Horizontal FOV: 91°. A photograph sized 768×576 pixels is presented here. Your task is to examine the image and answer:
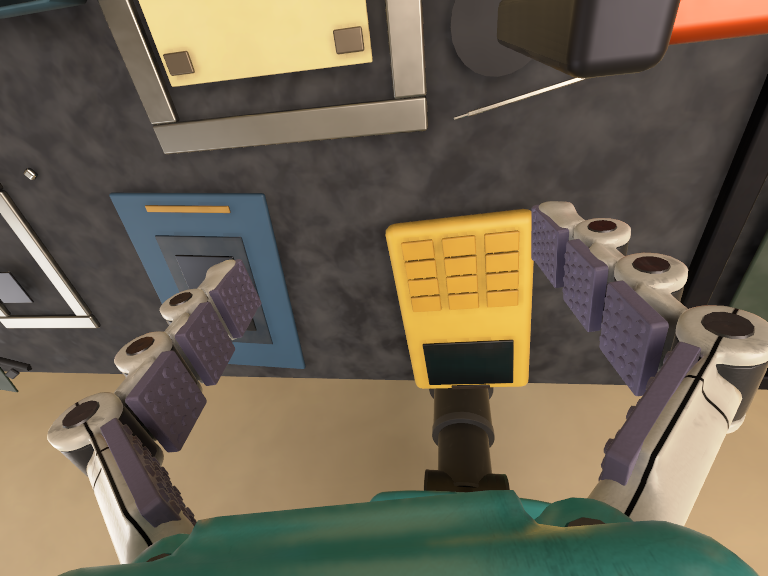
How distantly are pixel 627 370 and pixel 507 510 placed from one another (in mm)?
64

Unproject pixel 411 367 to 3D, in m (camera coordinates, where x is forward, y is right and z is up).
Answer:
(0.632, 0.046, -0.133)

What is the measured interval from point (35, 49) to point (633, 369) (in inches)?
24.41

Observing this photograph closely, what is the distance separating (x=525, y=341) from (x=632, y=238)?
186 millimetres

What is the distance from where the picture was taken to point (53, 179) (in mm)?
510

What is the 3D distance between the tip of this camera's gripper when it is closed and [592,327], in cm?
7.6

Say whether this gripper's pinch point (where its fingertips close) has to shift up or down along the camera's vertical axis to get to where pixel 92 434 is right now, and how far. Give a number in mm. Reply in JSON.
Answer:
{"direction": "down", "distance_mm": 44}

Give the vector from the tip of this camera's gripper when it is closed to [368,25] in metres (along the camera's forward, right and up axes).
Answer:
(0.201, -0.015, 0.233)

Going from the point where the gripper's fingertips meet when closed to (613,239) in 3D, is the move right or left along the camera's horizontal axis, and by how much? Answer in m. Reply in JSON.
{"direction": "right", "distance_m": 0.065}

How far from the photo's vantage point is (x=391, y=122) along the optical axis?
0.403m

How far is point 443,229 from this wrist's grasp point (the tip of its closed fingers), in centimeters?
31.6

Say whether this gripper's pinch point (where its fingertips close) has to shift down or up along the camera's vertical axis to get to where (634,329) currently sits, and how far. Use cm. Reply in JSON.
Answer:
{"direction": "down", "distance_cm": 2.0}

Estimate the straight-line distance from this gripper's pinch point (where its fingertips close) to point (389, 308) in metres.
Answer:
0.417

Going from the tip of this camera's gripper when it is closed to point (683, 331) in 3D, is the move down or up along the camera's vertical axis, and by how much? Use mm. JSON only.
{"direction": "down", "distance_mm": 20}

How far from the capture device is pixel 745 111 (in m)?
0.366

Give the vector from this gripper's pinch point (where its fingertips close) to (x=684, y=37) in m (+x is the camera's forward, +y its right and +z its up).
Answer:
(0.008, 0.125, 0.093)

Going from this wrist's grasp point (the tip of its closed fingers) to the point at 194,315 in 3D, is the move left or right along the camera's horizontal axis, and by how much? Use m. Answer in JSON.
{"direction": "left", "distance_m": 0.061}

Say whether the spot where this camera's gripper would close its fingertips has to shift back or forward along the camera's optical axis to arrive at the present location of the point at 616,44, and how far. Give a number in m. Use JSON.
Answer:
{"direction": "back", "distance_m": 0.041}

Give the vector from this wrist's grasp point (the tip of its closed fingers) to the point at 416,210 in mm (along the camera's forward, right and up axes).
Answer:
(319, 40, 85)

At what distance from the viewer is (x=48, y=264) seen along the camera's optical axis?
0.588 metres
